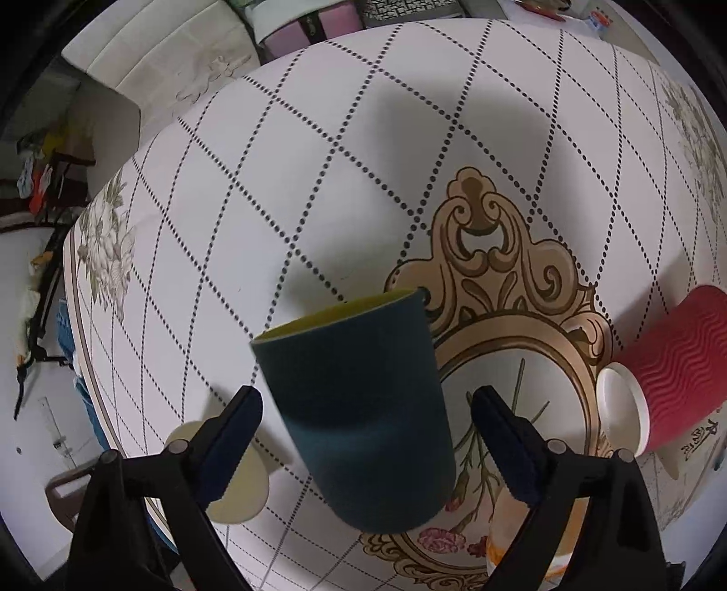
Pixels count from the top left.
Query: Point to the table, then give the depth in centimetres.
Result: <318, 137>, 13.4 centimeters
